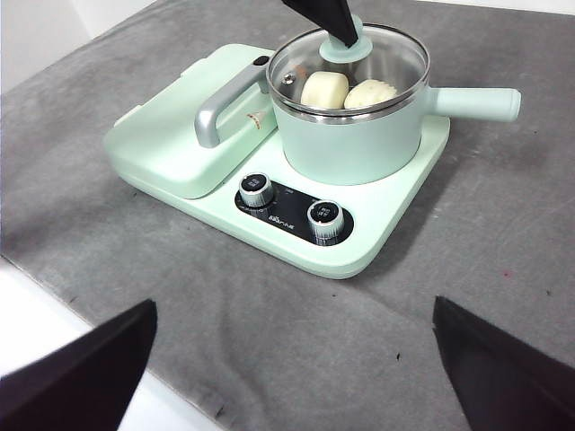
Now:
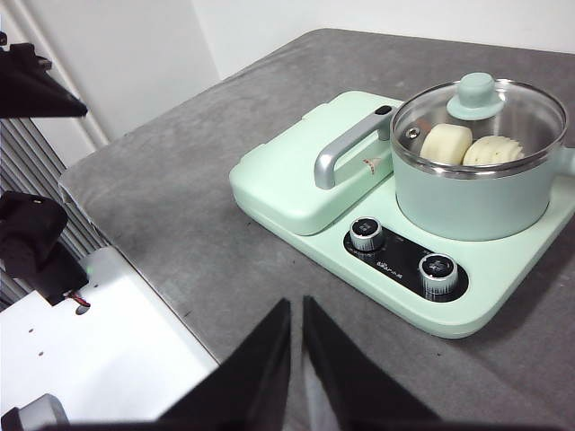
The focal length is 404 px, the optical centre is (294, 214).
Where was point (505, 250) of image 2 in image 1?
[384, 189]
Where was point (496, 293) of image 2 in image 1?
[378, 230]
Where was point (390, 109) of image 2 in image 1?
[268, 59]
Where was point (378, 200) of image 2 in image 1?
[266, 155]
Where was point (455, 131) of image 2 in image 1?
[332, 77]
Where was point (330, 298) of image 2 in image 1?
[228, 259]
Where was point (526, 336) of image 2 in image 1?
[408, 266]
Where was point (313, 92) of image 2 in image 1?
[194, 49]
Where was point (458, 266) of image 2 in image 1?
[343, 209]
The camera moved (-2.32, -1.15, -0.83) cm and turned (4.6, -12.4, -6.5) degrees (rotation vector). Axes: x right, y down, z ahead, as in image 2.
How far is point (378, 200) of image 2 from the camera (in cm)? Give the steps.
In image 1: (266, 155)
Lens distortion: small
Corrected for the turn = (266, 155) rotated by (-4.6, 12.4, 6.5) degrees = (359, 190)
Disparity in x = 359 - 378 = -19 px
Pixels from centre = 359 - 294 = 65 px
Depth = (focal length × move right - pixels from centre × move ahead) / disparity = (404 × (-2.32) - 65 × (-0.83)) / (-19) = (-937.28 - (-53.95)) / (-19) = -883.33 / (-19) = 46.5 cm
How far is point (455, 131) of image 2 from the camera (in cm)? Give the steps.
In image 1: (332, 77)
Lens distortion: small
Corrected for the turn = (332, 77) rotated by (-4.6, 12.4, 6.5) degrees = (436, 117)
Disparity in x = 436 - 455 = -19 px
Pixels from centre = 436 - 294 = 142 px
Depth = (focal length × move right - pixels from centre × move ahead) / disparity = (404 × (-2.32) - 142 × (-0.83)) / (-19) = (-937.28 - (-117.86)) / (-19) = -819.42 / (-19) = 43.1 cm
